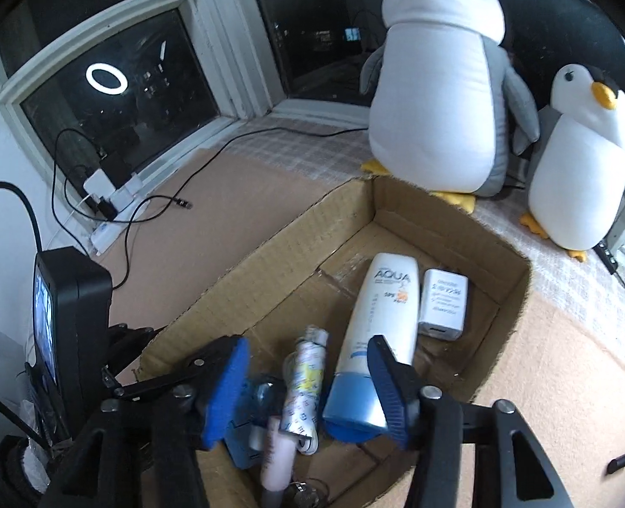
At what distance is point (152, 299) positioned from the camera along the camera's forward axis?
27.1 cm

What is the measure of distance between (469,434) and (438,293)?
5.18 inches

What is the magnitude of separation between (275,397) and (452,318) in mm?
138

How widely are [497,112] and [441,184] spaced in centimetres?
10.8

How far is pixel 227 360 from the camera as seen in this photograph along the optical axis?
92 millimetres

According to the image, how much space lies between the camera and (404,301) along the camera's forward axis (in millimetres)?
176

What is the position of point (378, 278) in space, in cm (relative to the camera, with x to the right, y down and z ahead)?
(5.0, 1.8, 19.6)

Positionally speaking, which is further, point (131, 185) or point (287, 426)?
point (131, 185)

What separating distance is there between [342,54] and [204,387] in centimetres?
49.3

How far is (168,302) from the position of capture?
263mm

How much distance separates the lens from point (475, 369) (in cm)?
13.4

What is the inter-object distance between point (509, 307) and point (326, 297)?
152 millimetres

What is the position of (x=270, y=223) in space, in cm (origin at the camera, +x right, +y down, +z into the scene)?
(-4.8, -3.6, 30.3)

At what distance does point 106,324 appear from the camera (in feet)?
0.276

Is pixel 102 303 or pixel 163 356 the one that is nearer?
pixel 102 303

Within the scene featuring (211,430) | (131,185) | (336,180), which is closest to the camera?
(211,430)

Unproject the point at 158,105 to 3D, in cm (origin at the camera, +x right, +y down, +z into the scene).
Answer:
(-31.4, -31.6, 41.5)

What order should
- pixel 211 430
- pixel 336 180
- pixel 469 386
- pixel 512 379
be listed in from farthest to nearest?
pixel 336 180
pixel 512 379
pixel 469 386
pixel 211 430

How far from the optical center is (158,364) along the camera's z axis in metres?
0.167

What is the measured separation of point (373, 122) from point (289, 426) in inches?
12.44

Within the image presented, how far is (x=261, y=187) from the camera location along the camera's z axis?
35.2cm

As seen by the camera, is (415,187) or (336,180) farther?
(336,180)

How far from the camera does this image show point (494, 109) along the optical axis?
183 millimetres
